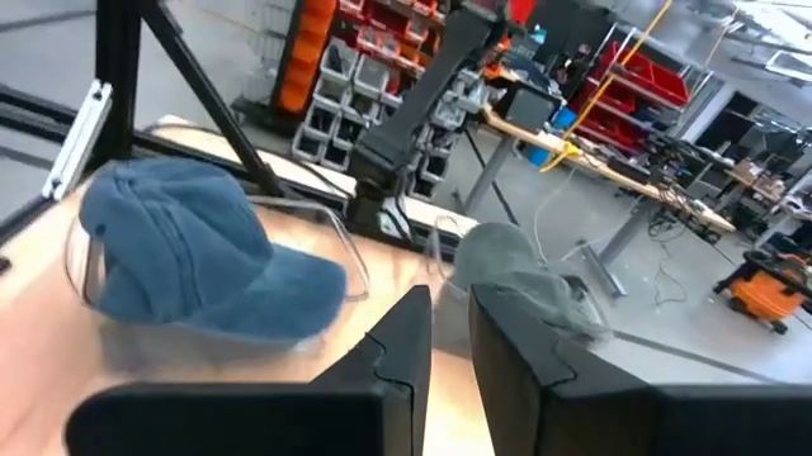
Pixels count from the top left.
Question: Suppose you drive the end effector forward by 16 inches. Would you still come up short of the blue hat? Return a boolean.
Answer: false

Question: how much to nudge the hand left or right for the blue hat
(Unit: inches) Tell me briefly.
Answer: Close to 6.8 inches left.

